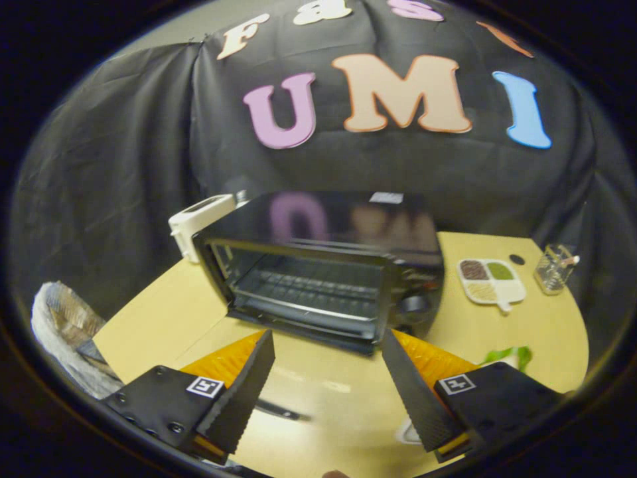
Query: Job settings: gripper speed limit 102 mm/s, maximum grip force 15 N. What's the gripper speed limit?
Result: 102 mm/s.
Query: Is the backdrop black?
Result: Yes, it's black.
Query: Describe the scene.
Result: A black toaster oven sits on a pale yellow table in front of a black cloth backdrop with large colourful letters on it. To its right are a white divided dish with different contents, a clear container and something leafy green, and a white appliance stands behind it on the left. Two gripper fingers with orange parts reach in from the bottom of the view.
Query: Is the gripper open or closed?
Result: Open.
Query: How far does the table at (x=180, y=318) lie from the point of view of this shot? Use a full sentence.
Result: Measured from the camera, the table at (x=180, y=318) is 371 mm away.
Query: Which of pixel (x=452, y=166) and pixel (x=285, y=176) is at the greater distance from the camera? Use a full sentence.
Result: Checking pixel (x=452, y=166) against pixel (x=285, y=176), the farther from the camera turns out to be pixel (x=285, y=176).
